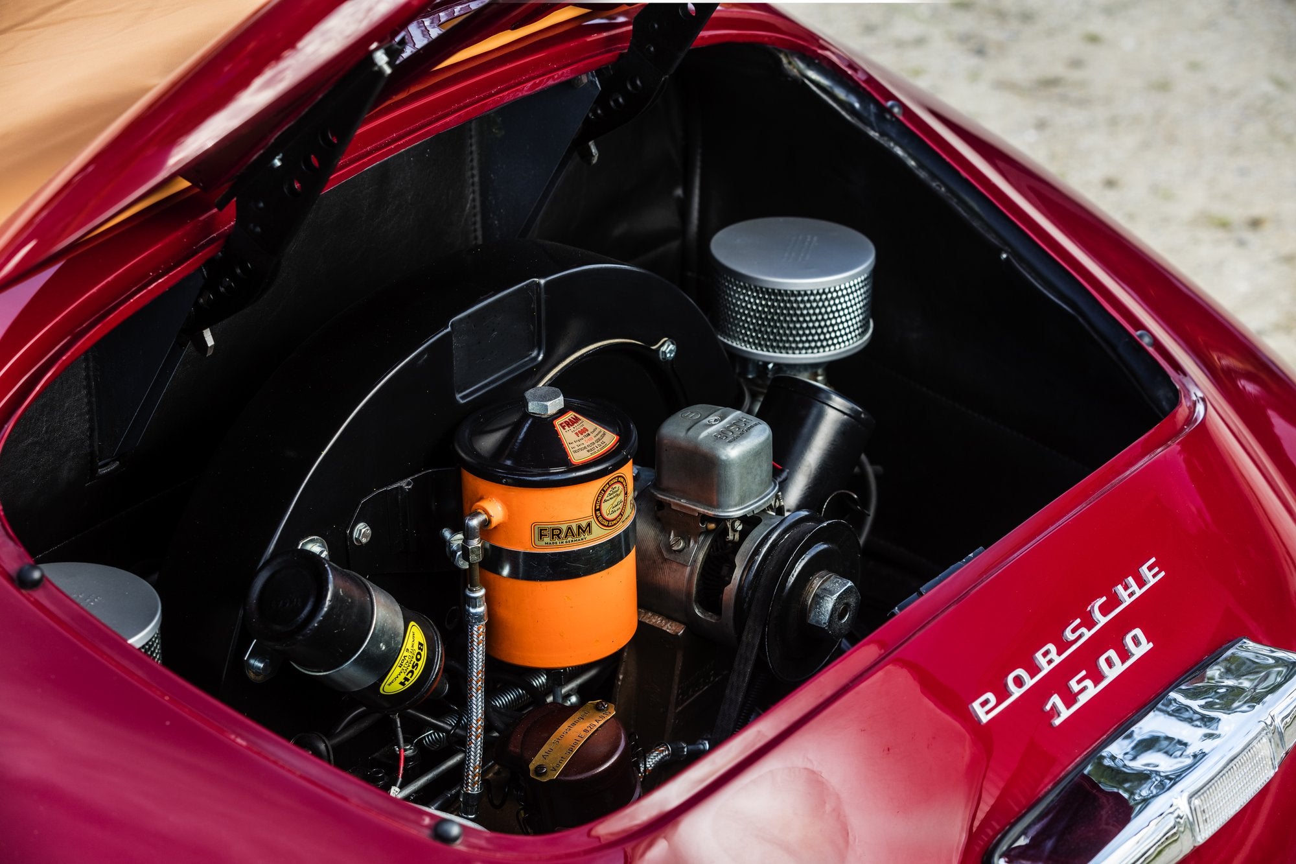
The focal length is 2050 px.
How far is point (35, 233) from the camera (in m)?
1.046
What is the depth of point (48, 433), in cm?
119.9
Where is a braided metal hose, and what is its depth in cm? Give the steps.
Location: (474, 665)
Opposite edges: (472, 816), (477, 510)
Apparent span = sqrt((477 - 472)**2 + (816 - 510)**2) = 306 px
Actual span ~ 17.9 cm
Distance from the camera = focal length * actual span / apparent span = 2050 * 17.9 / 306 = 119.9 cm
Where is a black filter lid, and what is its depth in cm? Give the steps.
Location: (545, 440)
Opposite edges: (455, 444), (637, 436)
Apparent span = sqrt((637 - 455)**2 + (444 - 436)**2) = 182 px
Actual span ~ 11.1 cm
Distance from the camera = focal length * actual span / apparent span = 2050 * 11.1 / 182 = 125.0 cm
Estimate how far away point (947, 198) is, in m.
1.556
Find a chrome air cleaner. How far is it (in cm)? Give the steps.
Location: (792, 291)
Opposite edges: (713, 278), (871, 303)
Apparent span = sqrt((871 - 713)**2 + (303 - 278)**2) = 160 px
Actual span ~ 12.1 cm
Distance from the camera = focal length * actual span / apparent span = 2050 * 12.1 / 160 = 155.0 cm
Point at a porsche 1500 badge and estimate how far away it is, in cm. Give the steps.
Location: (1074, 641)
Opposite edges: (978, 721), (1162, 576)
Apparent span = sqrt((1162 - 978)**2 + (721 - 576)**2) = 234 px
Actual span ~ 14.2 cm
Distance from the camera = focal length * actual span / apparent span = 2050 * 14.2 / 234 = 124.4 cm
